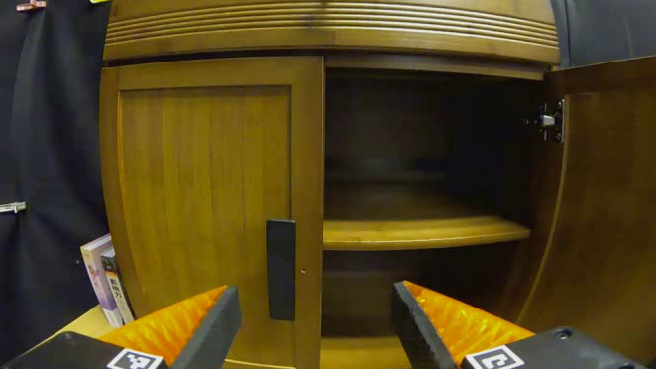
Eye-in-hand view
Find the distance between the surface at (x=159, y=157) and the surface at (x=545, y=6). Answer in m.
About 0.516 m apart.
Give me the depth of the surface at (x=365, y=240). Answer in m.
The camera is 0.365 m from the surface at (x=365, y=240).
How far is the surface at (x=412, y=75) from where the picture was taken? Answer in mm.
That's 350 mm.
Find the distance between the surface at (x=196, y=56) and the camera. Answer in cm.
It's about 30.0 cm away.
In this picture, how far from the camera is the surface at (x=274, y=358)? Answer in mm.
The camera is 415 mm from the surface at (x=274, y=358).
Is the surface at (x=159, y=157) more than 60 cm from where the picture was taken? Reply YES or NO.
NO.
